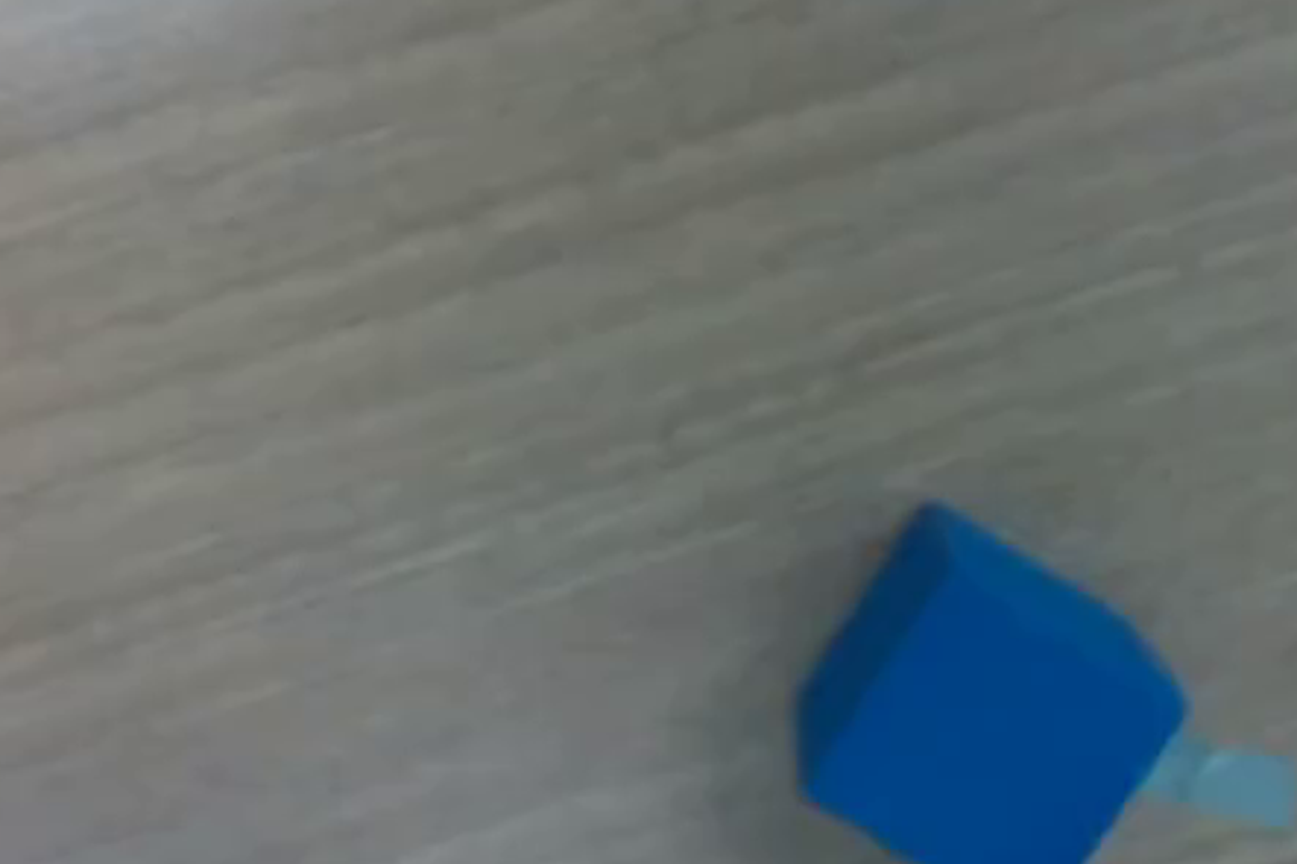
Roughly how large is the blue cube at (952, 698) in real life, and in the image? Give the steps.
Real span ≈ 3.2 cm
Edges: (843, 629), (1122, 807)
Apparent span = √((1122 − 843)² + (807 − 629)²) = 331 px
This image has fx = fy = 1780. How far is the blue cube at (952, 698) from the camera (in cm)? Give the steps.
Distance = focal length × real span ÷ apparent span = 1780 × 3.2 ÷ 331 = 17.2 cm
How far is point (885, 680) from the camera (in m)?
0.158
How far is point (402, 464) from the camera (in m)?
0.178
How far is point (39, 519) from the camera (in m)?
0.179
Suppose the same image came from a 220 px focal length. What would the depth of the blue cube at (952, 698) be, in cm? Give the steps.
Distance = focal length × real span ÷ apparent span = 220 × 3.2 ÷ 331 = 2.1 cm
